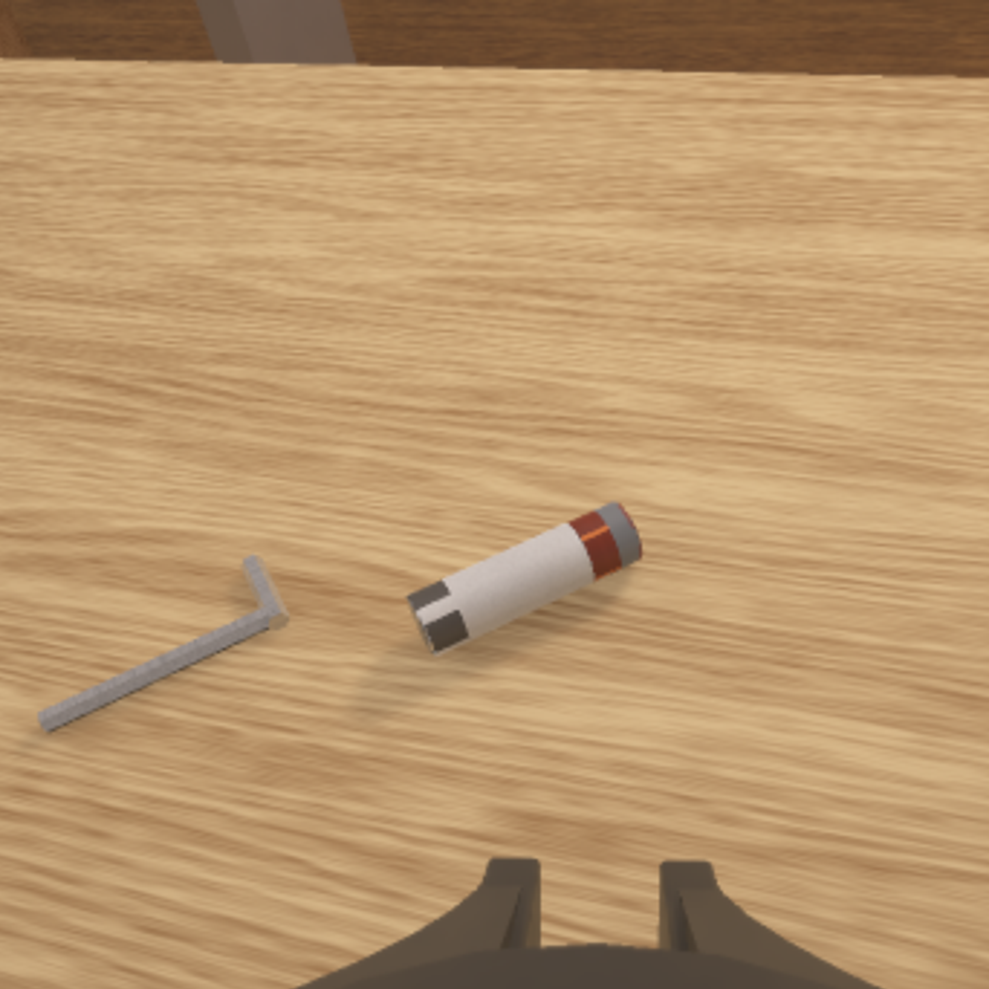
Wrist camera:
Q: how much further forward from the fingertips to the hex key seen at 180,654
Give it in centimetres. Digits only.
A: 8.4
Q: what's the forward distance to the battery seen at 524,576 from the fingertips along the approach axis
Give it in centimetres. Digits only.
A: 8.0
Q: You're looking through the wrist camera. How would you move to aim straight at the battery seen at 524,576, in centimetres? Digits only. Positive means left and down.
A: 1.6, -3.9
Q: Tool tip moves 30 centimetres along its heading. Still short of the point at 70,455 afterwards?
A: No
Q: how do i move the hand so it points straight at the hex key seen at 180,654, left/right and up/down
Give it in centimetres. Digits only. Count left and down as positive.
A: 9.0, -2.2
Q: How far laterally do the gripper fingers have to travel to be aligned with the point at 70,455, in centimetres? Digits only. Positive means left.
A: 14.1
